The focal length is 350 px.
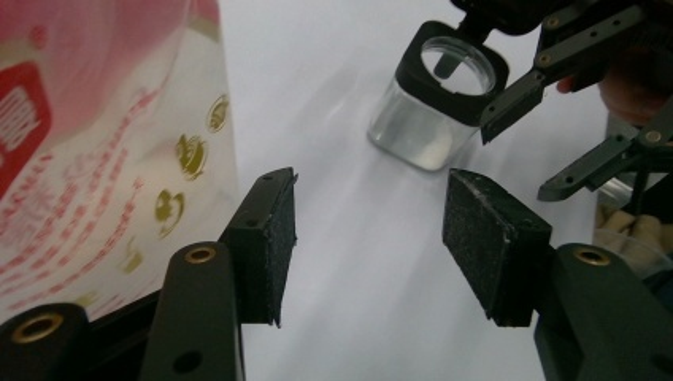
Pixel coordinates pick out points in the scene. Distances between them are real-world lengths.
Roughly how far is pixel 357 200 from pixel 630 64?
190mm

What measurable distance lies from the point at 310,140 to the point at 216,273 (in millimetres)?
223

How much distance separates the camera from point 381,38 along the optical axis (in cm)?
35.8

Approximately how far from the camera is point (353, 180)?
0.274 metres

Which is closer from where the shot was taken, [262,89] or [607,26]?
[607,26]

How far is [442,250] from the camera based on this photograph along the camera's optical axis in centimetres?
26.6

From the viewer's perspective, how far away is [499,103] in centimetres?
18.7

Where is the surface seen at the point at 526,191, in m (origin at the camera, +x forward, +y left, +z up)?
(0.313, -0.173, 0.000)

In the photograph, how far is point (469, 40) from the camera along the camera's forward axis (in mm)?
257

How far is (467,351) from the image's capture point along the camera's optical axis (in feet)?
0.773

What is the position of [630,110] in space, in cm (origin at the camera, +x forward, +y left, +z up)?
(20.9, -18.0, 4.9)

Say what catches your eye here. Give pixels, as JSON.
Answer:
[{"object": "pouch", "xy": [94, 159]}, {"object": "clear square jar", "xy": [437, 108]}]

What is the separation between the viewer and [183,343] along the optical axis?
51 mm

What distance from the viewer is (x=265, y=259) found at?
76 mm

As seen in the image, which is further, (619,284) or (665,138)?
(665,138)

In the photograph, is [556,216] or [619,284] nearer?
[619,284]

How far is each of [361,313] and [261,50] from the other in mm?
242

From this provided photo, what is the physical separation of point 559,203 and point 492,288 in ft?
0.962
